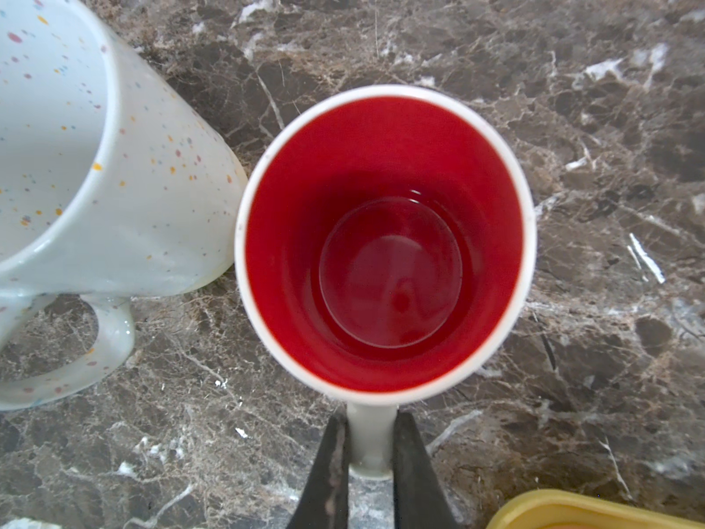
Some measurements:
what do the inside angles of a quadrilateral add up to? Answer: they add up to 360 degrees.
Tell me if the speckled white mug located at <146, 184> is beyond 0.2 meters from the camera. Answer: No
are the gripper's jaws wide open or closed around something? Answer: closed around a mug handle
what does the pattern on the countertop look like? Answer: it's a brown and grey marbled pattern with thin pale veins and white patches.
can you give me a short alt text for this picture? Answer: a gripper holds the handle of a mug with a red inside, next to another mug on a brown stone-look surface.
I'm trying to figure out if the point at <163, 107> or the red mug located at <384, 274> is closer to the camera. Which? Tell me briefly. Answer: That's the point at <163, 107>.
